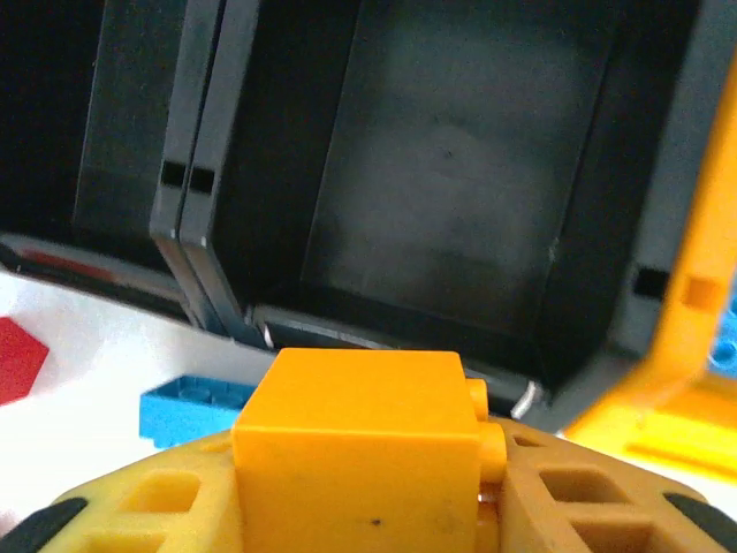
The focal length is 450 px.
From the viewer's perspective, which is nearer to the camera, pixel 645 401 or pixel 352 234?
pixel 645 401

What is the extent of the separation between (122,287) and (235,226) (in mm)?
76

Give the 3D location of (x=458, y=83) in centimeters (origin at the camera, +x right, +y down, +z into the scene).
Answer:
(3.8, -7.7, 17.8)

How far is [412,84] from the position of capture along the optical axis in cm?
18.2

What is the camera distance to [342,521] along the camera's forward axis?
0.069m

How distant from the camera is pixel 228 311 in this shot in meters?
0.148

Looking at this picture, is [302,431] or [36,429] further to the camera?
[36,429]

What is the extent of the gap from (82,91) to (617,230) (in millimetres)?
230

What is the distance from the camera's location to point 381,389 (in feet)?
0.252

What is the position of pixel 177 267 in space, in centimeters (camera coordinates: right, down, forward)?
(-5.5, -0.3, 13.5)

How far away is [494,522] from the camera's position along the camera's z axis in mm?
73

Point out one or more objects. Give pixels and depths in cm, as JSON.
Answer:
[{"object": "yellow-orange container", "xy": [689, 346], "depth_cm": 9.7}, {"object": "yellow-orange lego", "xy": [363, 444], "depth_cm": 6.5}]

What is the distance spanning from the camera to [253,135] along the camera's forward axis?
0.424 feet

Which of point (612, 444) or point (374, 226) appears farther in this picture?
point (374, 226)

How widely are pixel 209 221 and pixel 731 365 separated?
0.165 metres

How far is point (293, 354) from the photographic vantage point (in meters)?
0.091

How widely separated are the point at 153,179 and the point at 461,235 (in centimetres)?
14.2

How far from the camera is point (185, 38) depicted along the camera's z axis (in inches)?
4.65
